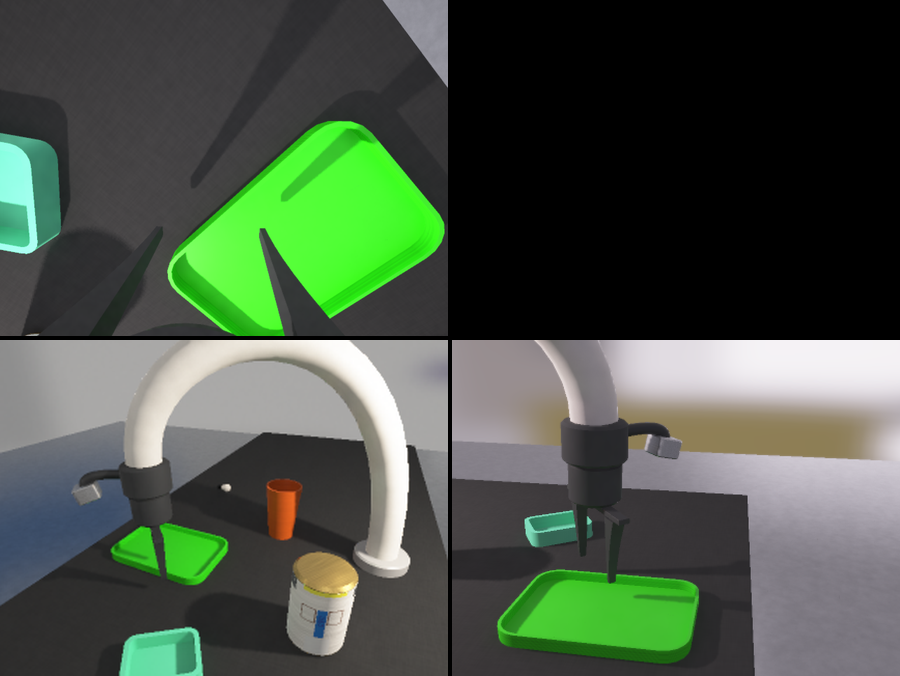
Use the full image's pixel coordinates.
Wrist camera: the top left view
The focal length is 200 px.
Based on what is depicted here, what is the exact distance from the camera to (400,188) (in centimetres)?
15.1

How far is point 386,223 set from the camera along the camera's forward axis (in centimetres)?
15.9

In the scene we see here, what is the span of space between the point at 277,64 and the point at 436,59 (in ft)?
4.225

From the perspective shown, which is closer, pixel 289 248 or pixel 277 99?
pixel 277 99

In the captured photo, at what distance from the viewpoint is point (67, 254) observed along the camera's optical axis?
7.33 inches

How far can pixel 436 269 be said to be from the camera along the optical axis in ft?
0.558

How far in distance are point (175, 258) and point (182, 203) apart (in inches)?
1.80

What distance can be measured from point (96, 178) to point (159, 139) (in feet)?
0.215

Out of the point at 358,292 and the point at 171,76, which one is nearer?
the point at 171,76

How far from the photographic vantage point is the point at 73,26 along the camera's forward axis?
5.41 inches

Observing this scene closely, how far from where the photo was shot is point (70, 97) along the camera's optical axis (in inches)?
5.88

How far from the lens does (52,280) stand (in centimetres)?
19.5

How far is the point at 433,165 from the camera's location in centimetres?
14.8

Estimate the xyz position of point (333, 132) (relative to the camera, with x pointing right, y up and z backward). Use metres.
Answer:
(0.080, 0.026, -0.143)

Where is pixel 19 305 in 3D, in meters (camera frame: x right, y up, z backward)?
(-0.215, -0.145, -0.206)

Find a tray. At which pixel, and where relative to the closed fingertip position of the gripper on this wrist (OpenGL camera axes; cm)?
(315,226), offset (8.6, -0.1, -1.5)

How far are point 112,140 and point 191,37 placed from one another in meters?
0.098
